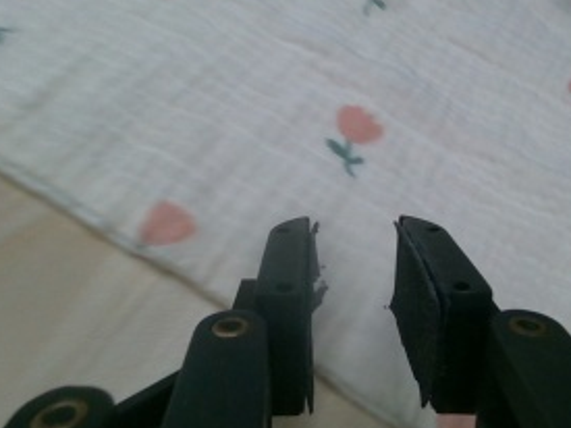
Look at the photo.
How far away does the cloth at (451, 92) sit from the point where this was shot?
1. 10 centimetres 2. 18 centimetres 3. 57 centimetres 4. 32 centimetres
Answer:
2.
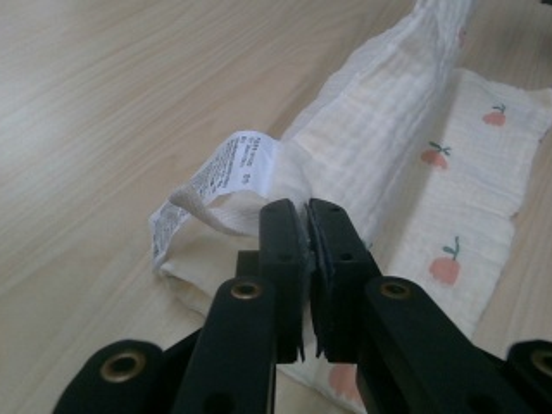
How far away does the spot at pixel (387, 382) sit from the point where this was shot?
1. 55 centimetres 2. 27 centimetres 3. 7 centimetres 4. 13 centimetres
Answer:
3.
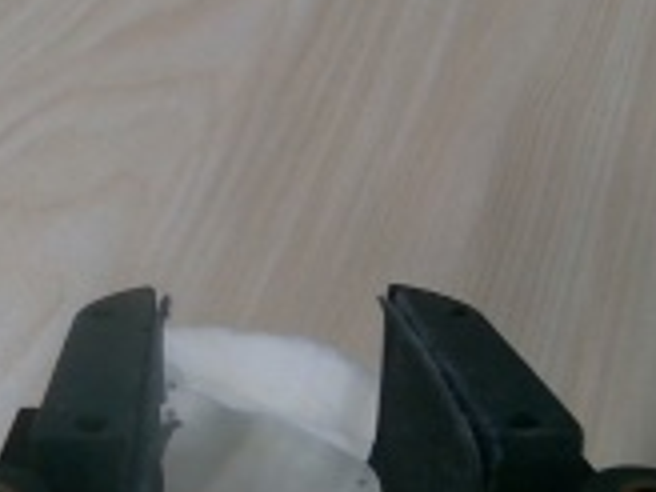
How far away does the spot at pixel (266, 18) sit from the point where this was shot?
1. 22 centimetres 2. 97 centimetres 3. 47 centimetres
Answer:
1.
